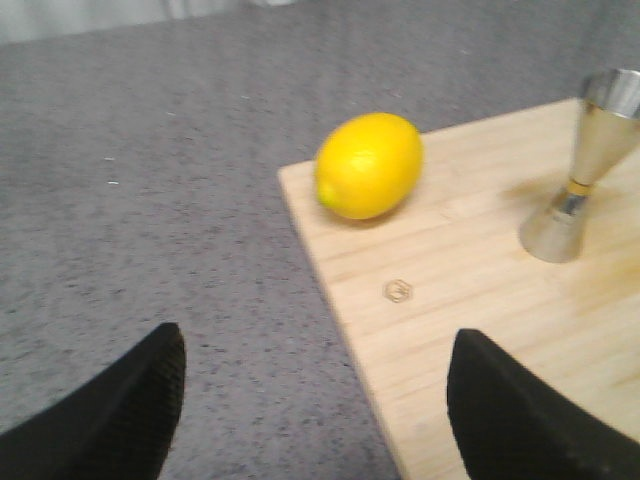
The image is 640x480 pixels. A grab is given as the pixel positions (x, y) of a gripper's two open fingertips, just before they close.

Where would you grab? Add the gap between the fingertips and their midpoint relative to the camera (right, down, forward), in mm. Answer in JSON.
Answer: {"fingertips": [[304, 184], [430, 159]], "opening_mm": 89, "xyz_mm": [32, -32, 328]}

